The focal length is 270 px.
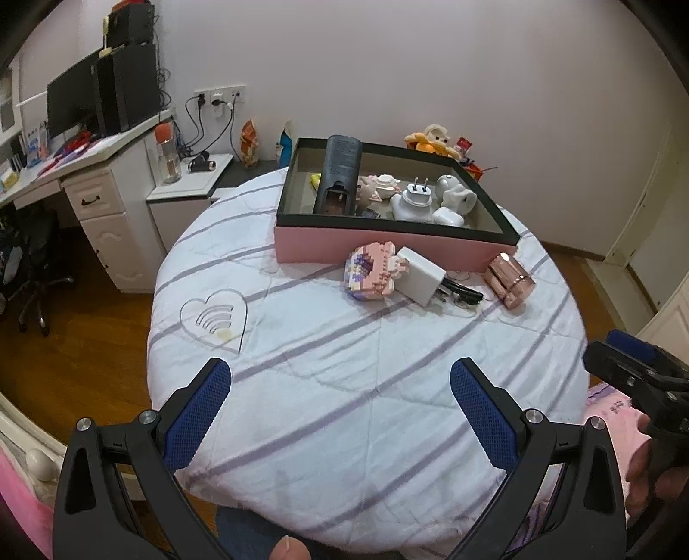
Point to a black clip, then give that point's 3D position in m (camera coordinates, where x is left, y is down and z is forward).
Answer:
[463, 293], at (-0.128, 0.010, 0.250)

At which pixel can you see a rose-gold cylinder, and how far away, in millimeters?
(508, 280), 247 millimeters

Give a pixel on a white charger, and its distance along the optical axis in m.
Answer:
[420, 276], 0.238 m

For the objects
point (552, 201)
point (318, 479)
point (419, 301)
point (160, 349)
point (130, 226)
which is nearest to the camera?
point (318, 479)

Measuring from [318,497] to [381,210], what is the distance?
328mm

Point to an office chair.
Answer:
[30,276]

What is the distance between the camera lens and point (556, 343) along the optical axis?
0.742 ft

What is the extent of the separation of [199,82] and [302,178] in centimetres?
101.4

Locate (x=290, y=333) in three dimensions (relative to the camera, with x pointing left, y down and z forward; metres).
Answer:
(0.039, 0.041, 0.215)

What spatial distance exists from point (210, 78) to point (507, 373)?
1.368 metres

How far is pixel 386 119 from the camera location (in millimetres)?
1041

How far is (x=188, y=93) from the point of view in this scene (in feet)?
2.745

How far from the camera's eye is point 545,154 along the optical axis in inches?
43.04

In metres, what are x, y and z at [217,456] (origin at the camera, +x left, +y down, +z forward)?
(0.084, 0.120, 0.142)

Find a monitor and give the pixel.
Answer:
(86, 104)

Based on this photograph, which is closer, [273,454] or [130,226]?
[273,454]

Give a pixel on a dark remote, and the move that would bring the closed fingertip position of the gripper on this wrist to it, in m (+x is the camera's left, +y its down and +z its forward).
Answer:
(340, 172), offset (-0.003, -0.158, 0.148)

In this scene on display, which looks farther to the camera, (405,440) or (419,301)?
(419,301)

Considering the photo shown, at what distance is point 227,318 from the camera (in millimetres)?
214

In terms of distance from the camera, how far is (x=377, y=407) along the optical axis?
17.9 centimetres

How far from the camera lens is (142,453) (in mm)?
46

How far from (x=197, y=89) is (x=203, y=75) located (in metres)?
0.075

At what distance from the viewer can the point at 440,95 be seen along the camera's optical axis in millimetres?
938
